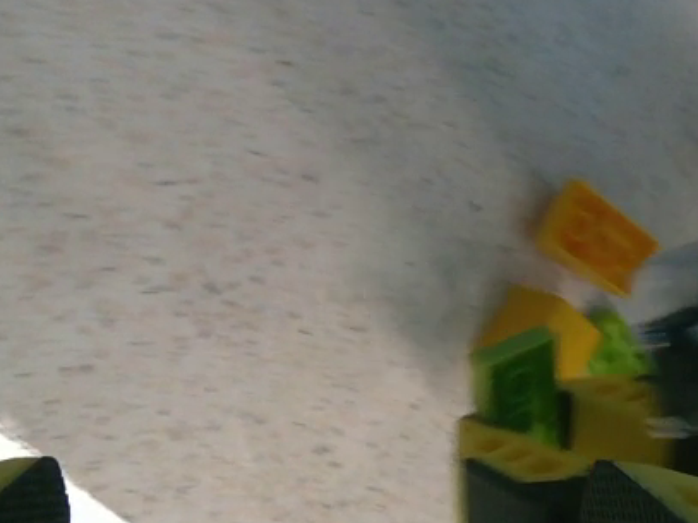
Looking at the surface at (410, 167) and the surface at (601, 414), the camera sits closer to the surface at (601, 414).
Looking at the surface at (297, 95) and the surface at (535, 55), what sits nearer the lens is the surface at (297, 95).
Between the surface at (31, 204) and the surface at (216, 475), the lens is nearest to the surface at (31, 204).
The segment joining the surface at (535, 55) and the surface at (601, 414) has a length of 16.0 cm.
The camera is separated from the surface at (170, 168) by 23.5 cm.
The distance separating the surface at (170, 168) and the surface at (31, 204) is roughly 4.8 cm.
